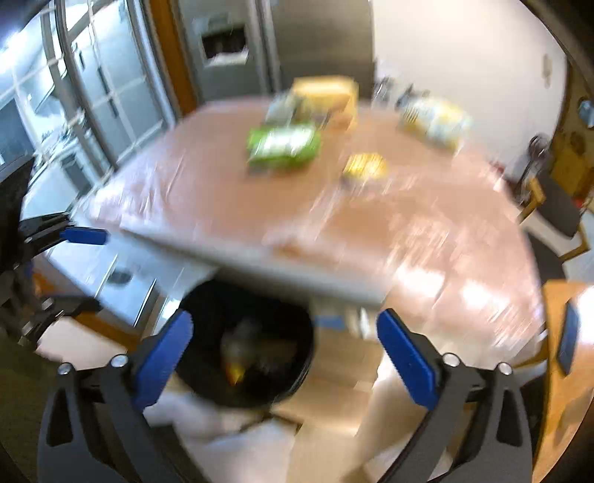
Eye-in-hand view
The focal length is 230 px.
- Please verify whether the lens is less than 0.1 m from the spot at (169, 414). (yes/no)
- No
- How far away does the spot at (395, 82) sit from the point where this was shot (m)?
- Roughly 1.096 m.
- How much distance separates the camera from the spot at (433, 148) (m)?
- The spot at (433, 148) sits about 0.305 m away.
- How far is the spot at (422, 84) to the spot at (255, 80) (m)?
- The distance is about 1.258 m.
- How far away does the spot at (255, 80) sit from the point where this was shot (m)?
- Around 0.856 m.
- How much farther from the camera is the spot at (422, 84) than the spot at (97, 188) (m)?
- Roughly 0.414 m.
